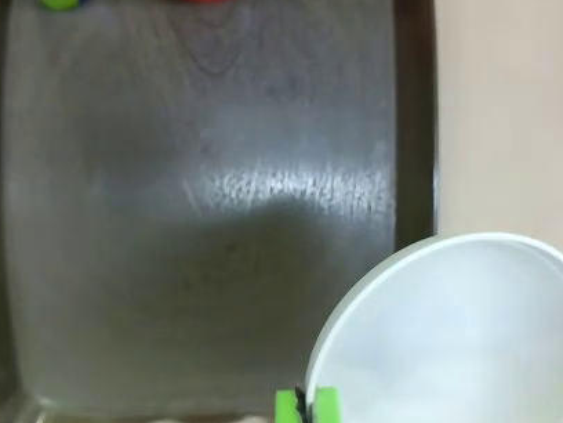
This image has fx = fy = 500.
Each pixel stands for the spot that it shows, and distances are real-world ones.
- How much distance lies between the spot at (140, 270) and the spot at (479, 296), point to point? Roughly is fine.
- approx. 209 mm
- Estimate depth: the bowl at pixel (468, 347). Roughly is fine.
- approx. 157 mm
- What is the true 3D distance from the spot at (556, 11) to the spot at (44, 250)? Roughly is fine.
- approx. 406 mm
